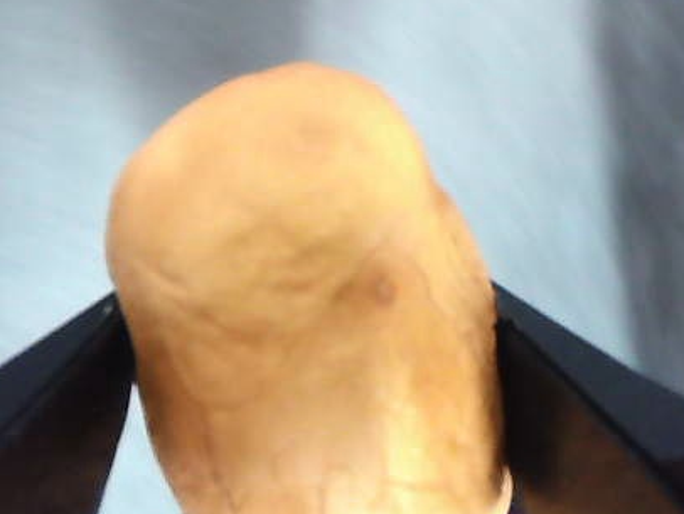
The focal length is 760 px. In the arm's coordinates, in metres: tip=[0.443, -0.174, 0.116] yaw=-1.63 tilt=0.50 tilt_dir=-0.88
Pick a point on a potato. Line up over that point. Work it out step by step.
Potato: pixel (314, 321)
Spot straight below the gripper: (307, 307)
Error right in the picture ≈ -0.013 m
Error up in the picture ≈ 0.007 m
Picture right, in the arm's axes = (cos(yaw), sin(yaw)) = (cos(-1.63), sin(-1.63)) = (-0.059, -0.998)
Picture up, in the arm's axes = (-sin(yaw), cos(yaw)) = (0.998, -0.059)
Move = error right × picture right + error up × picture up = -0.013 × (-0.059, -0.998) + 0.007 × (0.998, -0.059) = (0.008, 0.013) m
Target = tip + move = (0.443, -0.174) + (0.008, 0.013) = (0.451, -0.161) m
Distance to move = √(0.008² + 0.013²) = 0.015 m
Lined up to begin with (within 0.02 m)? 0.015 < 0.02, so yes
